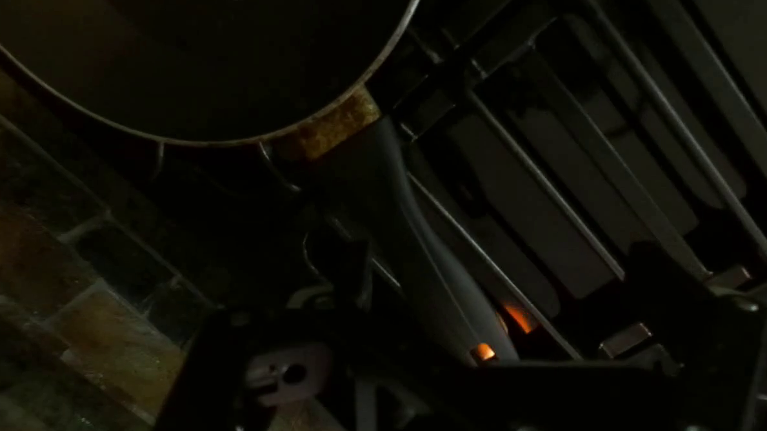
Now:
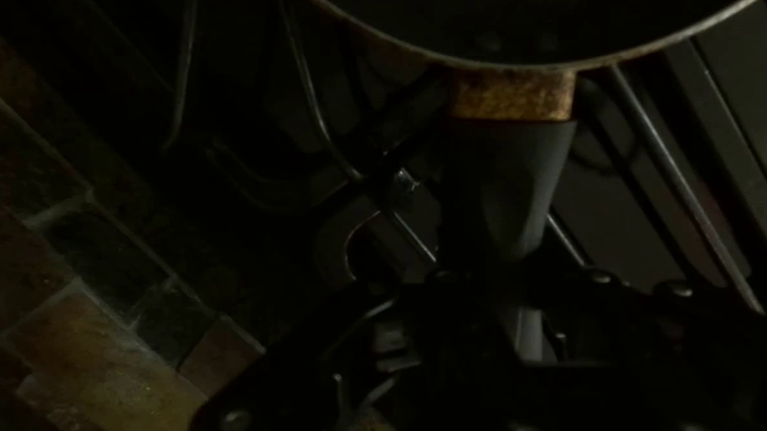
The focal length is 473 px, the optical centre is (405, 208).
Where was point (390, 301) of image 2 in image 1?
on the gripper
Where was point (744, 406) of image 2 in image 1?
on the gripper
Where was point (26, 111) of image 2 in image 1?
[55, 152]
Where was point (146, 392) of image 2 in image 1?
[156, 364]
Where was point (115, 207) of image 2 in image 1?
[128, 222]
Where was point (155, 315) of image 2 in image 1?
[163, 306]
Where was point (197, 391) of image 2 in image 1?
hidden
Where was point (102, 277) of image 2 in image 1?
[120, 278]
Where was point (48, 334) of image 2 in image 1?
[79, 321]
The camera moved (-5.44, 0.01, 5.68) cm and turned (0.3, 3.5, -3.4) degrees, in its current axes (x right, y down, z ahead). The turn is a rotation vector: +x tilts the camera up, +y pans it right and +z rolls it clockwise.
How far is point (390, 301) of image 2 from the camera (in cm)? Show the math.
Match in image 1: it moves with the camera, so can't triangulate
Estimated depth ≈ 11.8 cm
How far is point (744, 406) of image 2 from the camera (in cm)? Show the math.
Match in image 1: it moves with the camera, so can't triangulate
Estimated depth ≈ 10.3 cm
